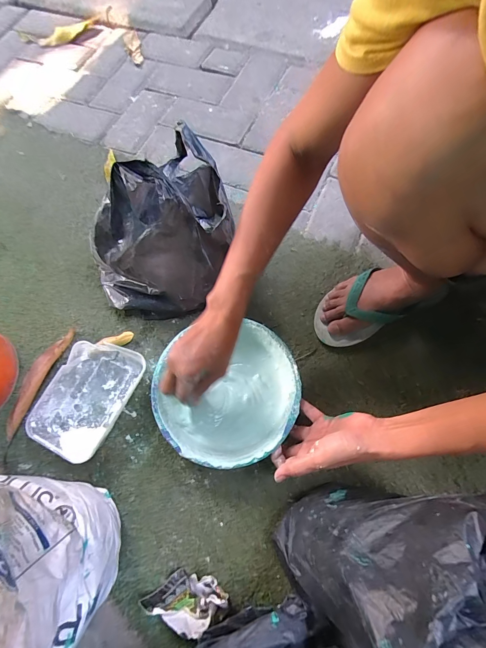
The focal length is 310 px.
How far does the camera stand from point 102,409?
1.569 ft

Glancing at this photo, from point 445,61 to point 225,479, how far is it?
47.4 cm

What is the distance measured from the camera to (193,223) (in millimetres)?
391

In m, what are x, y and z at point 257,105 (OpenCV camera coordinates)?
(0.034, -0.518, 0.734)

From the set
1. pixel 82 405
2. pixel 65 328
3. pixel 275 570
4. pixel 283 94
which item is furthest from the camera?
pixel 283 94

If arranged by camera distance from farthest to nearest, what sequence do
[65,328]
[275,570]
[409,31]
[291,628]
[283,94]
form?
1. [283,94]
2. [65,328]
3. [275,570]
4. [291,628]
5. [409,31]

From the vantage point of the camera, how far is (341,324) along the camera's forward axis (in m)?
0.501

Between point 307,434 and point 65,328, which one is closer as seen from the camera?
point 307,434

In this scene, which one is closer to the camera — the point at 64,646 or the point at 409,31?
the point at 409,31

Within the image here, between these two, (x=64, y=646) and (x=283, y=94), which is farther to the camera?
(x=283, y=94)

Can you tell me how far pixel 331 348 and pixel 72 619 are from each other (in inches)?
17.77

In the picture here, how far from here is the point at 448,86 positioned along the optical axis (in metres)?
0.154

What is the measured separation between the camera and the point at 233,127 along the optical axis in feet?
2.319

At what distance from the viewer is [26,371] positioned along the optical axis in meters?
0.513

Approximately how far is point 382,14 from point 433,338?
463mm

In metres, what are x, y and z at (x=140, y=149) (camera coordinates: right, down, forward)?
(-0.232, -0.395, 0.699)

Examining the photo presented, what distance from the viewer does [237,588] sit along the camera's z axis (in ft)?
1.287

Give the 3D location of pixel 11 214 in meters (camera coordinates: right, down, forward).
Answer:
(-0.475, -0.225, 0.633)

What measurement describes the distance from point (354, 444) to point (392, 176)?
259mm

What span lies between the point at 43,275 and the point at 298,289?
1.565 ft

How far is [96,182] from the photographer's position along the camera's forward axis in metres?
0.657

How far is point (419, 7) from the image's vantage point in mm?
161

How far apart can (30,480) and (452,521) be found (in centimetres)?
45.6
